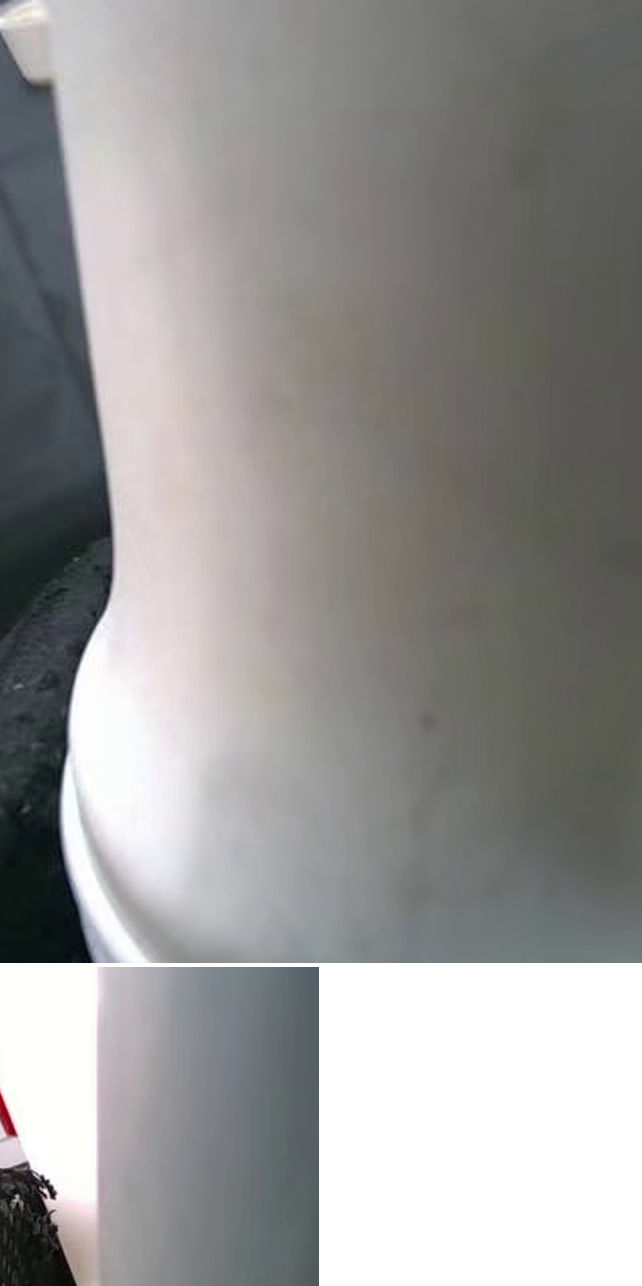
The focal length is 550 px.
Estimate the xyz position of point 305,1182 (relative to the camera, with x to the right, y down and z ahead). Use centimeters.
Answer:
(1.0, 0.4, 3.7)

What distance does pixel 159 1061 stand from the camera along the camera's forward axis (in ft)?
0.13

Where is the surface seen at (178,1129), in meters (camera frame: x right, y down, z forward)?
(0.001, 0.000, 0.039)

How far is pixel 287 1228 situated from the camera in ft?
0.13

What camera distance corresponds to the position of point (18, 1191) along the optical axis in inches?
3.38

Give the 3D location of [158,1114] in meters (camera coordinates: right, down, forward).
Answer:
(0.000, -0.001, 0.040)

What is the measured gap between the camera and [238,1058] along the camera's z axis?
3.6 centimetres

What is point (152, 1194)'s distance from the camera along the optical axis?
0.137ft

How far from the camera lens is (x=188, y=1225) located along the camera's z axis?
4.1cm

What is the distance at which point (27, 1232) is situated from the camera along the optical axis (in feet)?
0.27

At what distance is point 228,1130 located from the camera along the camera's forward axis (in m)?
0.04

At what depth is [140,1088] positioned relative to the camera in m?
0.04
